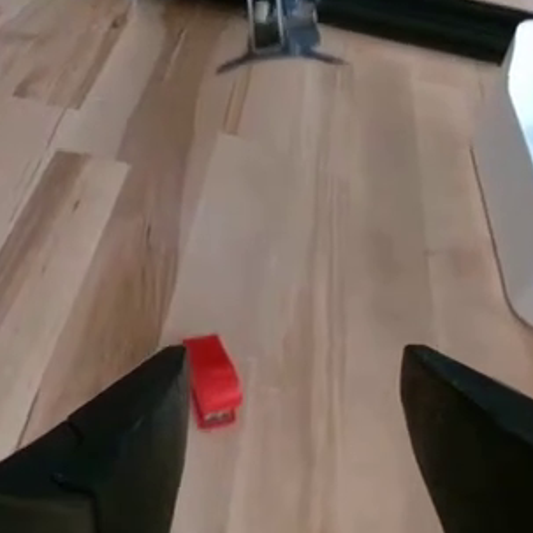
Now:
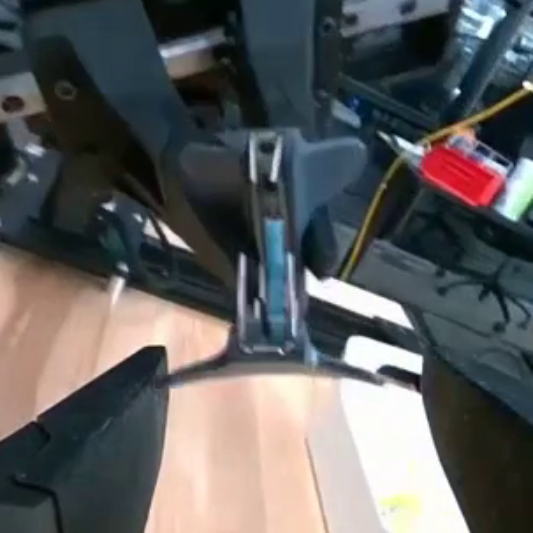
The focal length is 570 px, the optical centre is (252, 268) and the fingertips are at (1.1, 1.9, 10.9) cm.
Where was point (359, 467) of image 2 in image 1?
[524, 151]
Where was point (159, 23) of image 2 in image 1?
out of view
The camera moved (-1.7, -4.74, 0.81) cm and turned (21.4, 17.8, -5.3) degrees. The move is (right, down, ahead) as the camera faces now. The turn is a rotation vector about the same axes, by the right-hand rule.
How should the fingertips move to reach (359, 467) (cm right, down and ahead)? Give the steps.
In image 1: (524, 151)
Lens distortion: small
With the camera's turn undone = (524, 151) rotated by (-21.4, -17.8, 5.3) degrees = (327, 384)
Disparity in y = 384 - 467 = -83 px
Pixels from centre = 384 - 268 = 116 px
Depth = (focal length * move down - pixels from centre * move ahead) / disparity = (570 * (-4.74) - 116 * 0.81) / (-83) = (-2701.8 - 93.96) / (-83) = -2795.76 / (-83) = 33.7 cm
Right of the camera = (x - centre x) * depth / focal length = (359 - 252) * 33.7 / 570 = 6.3 cm
Down from the camera = (y - centre y) * depth / focal length = (467 - 268) * 33.7 / 570 = 11.8 cm
From the fingertips = (right, down, depth) - fingertips = (6.3, 11.8, 33.7) - (1.1, 1.9, 10.9) = (5.2, 9.9, 22.8) cm
Between the fingers? no
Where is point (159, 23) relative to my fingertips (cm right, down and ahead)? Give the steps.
In image 1: out of view, so can't triangulate
Depth by eye: about 15.6 cm
Right of the camera = (x - centre x) * depth / focal length = (159 - 252) * 15.6 / 570 = -2.5 cm
Down from the camera = (y - centre y) * depth / focal length = (23 - 268) * 15.6 / 570 = -6.7 cm
From the fingertips = (right, down, depth) - fingertips = (-2.5, -6.7, 15.6) - (1.1, 1.9, 10.9) = (-3.6, -8.6, 4.7) cm
Between the fingers? no
